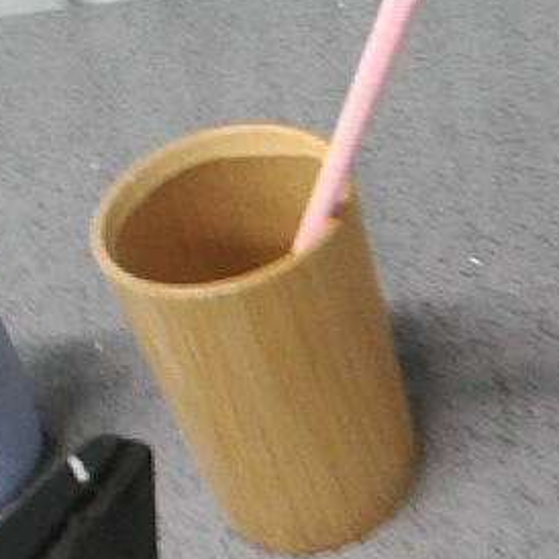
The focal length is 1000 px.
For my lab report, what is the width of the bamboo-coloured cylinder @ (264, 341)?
The true width of the bamboo-coloured cylinder @ (264, 341) is 7.4 centimeters.

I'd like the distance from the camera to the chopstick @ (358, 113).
The chopstick @ (358, 113) sits 25.8 centimeters from the camera.

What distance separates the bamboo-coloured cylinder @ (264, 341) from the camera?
Relative to the camera, the bamboo-coloured cylinder @ (264, 341) sits at a depth of 28.8 centimeters.

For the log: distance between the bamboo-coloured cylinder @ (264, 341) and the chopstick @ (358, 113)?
A string stretched from the bamboo-coloured cylinder @ (264, 341) to the chopstick @ (358, 113) would measure 7.4 centimeters.

